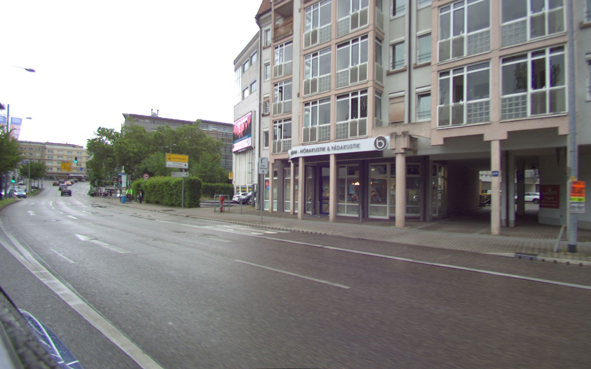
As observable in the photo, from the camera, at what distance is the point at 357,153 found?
15655mm

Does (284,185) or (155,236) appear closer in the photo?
(155,236)

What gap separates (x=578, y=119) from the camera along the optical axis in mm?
10303

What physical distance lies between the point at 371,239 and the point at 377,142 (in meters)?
5.08

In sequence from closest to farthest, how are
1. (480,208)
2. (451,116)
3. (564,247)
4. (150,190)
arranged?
(564,247), (451,116), (480,208), (150,190)

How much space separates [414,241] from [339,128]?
304 inches

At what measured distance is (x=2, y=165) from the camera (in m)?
23.5

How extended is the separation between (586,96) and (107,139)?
7922 centimetres

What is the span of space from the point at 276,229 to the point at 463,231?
8.39m

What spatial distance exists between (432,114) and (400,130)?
2.37 metres

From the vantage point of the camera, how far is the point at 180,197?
93.6 ft

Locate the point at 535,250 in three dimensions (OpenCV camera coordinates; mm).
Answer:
(7159, 1912, 8990)

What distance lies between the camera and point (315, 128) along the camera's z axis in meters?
17.5

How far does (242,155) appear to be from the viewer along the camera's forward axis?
173 feet

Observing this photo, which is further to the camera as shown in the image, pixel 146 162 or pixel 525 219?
pixel 146 162

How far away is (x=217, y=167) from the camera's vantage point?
73.6 meters

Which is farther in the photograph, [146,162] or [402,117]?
[146,162]

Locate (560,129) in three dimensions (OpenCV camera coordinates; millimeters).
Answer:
(9304, -1806, 10585)

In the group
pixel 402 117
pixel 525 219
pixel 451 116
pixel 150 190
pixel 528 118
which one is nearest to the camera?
pixel 528 118

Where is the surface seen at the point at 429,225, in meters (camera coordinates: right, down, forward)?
(7.09, 2.09, 15.71)

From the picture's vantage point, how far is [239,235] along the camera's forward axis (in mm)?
12399

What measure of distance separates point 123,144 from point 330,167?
185 ft

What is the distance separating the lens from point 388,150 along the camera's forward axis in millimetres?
14678
